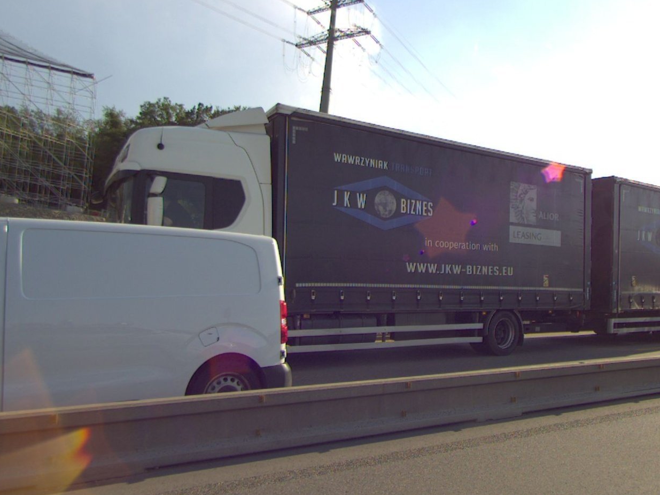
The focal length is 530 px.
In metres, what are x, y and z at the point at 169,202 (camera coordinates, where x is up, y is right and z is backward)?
(0.62, -2.32, -7.90)

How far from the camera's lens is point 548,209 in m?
11.2

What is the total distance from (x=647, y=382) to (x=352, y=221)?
4913 millimetres

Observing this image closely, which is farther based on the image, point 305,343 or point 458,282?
point 458,282

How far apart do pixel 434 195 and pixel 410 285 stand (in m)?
1.65

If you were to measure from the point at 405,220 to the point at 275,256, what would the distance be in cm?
448

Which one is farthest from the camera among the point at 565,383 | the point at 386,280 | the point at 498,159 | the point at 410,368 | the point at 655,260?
the point at 655,260

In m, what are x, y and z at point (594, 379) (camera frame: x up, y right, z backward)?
(-1.62, 3.39, -6.47)

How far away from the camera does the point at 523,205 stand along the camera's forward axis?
10875 millimetres

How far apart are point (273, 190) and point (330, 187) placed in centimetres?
100

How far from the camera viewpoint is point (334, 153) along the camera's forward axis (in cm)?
881

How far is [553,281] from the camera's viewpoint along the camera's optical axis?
11.3 metres

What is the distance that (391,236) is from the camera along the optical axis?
9.38m

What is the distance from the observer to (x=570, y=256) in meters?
11.6

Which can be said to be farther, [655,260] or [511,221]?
[655,260]

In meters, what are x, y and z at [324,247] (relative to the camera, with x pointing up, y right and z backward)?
(0.00, -0.08, -8.53)

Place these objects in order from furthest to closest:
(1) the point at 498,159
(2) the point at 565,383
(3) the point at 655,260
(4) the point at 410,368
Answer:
(3) the point at 655,260 → (1) the point at 498,159 → (4) the point at 410,368 → (2) the point at 565,383

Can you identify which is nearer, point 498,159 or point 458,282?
point 458,282

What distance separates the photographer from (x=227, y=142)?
26.6ft

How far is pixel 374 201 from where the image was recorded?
9.11 m

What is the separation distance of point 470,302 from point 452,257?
0.95 meters

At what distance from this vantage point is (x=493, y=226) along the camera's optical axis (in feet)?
34.3

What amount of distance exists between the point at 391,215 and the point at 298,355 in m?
4.55
